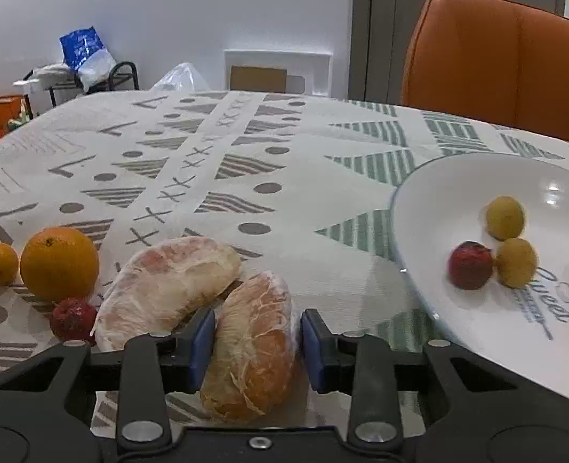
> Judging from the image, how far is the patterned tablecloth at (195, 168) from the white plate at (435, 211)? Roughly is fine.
7 in
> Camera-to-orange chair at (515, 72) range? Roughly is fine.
23 in
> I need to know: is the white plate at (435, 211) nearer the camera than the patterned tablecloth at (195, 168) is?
Yes
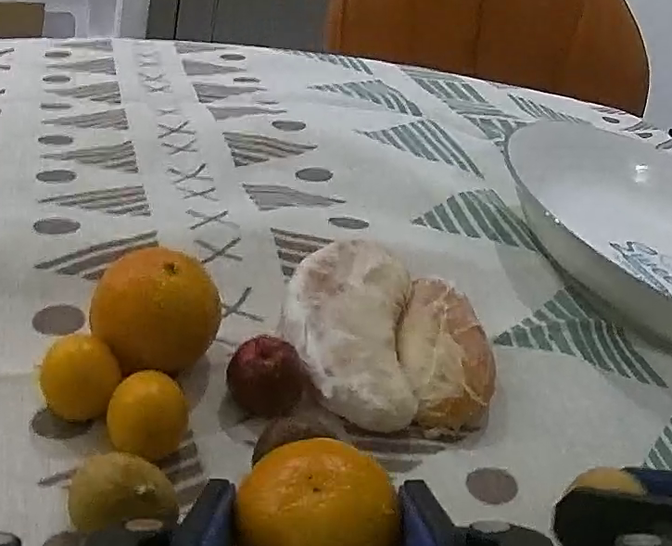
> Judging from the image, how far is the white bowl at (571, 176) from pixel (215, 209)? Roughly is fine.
8 in
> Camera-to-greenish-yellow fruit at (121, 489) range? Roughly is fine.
6 in
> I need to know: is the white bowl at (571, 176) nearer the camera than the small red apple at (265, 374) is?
No
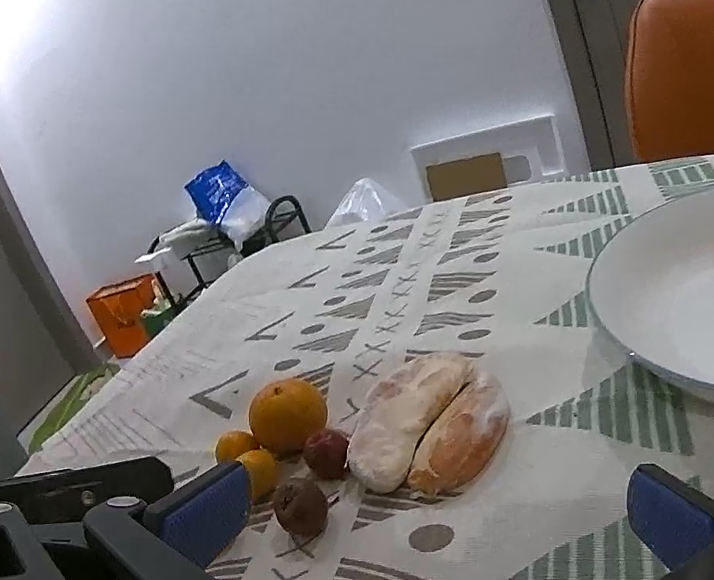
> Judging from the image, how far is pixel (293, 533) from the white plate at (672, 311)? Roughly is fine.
9 in
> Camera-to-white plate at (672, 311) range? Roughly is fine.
11 in
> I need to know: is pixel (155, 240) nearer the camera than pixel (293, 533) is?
No
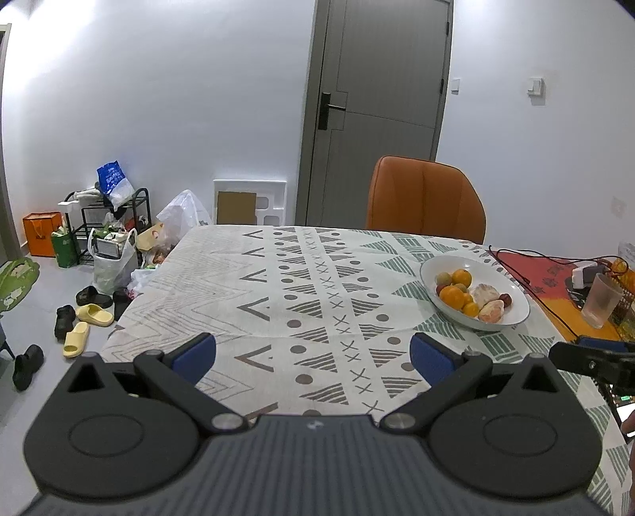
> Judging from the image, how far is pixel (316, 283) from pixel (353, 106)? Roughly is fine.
59 in
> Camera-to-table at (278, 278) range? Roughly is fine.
18 in
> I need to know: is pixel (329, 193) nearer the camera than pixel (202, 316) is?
No
